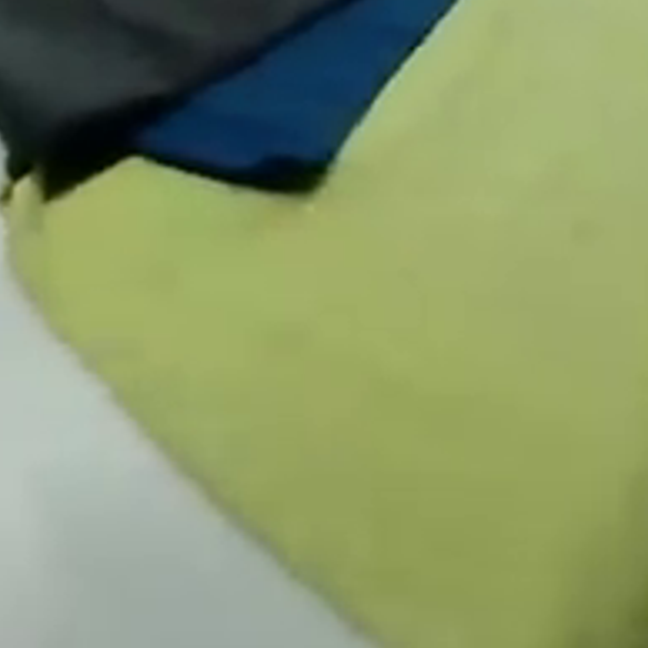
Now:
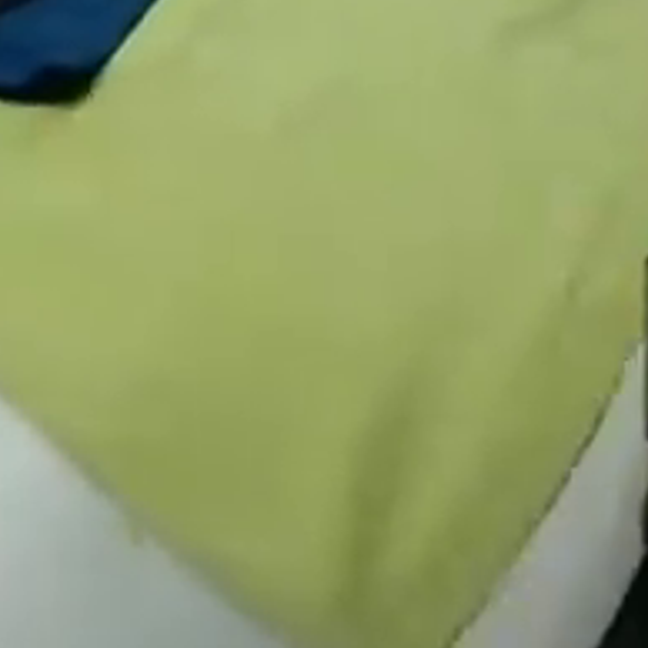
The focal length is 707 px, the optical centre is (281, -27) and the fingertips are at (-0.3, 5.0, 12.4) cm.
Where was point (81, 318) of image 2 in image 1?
[311, 431]
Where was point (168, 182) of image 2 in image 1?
[405, 291]
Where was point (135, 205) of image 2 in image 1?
[370, 314]
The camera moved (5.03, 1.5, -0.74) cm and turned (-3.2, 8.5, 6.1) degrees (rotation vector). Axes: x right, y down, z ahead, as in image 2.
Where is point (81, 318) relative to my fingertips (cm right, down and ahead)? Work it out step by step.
In image 1: (311, 431)
Lens distortion: too large to triangulate
Depth ≈ 16.7 cm
Right of the camera ≈ -5.3 cm
Down from the camera ≈ 9.2 cm
From the fingertips = (right, down, depth) − fingertips = (-5.3, 9.2, 16.7) − (-0.3, 5.0, 12.4) = (-5.0, 4.2, 4.3) cm
Would closing now pinch that exact spot? no
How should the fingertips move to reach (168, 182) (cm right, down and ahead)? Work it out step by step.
In image 1: (405, 291)
Lens distortion: too large to triangulate
Depth ≈ 20.5 cm
Right of the camera ≈ -3.4 cm
Down from the camera ≈ 6.3 cm
From the fingertips = (right, down, depth) − fingertips = (-3.4, 6.3, 20.5) − (-0.3, 5.0, 12.4) = (-3.1, 1.3, 8.1) cm
Would closing now pinch that exact spot? no
